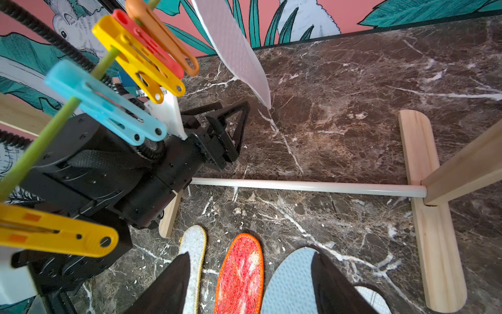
(1) So is the yellow clothes peg at x=149, y=72 left of the fingers, or right of them?
Solution: Left
(2) How much farther forward along the tool axis is the yellow clothes peg at x=149, y=72 than the fingertips?
Solution: Approximately 7.0cm
(3) Using the camera on the wrist, should the hand be nudged up or down to point right at the yellow clothes peg at x=149, y=72?
Solution: Up
